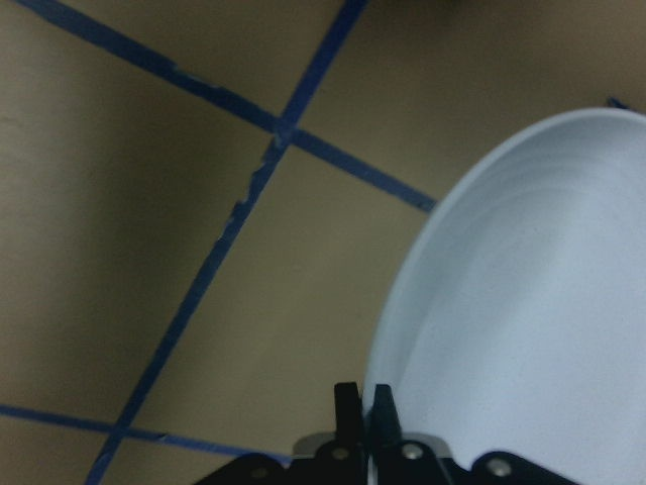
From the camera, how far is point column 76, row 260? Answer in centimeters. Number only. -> 23.4
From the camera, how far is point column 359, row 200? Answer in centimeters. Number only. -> 26.4
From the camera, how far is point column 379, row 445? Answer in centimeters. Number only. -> 12.3
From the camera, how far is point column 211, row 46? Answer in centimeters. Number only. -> 21.6
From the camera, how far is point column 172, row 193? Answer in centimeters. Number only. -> 23.5
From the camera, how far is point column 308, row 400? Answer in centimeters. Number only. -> 30.4
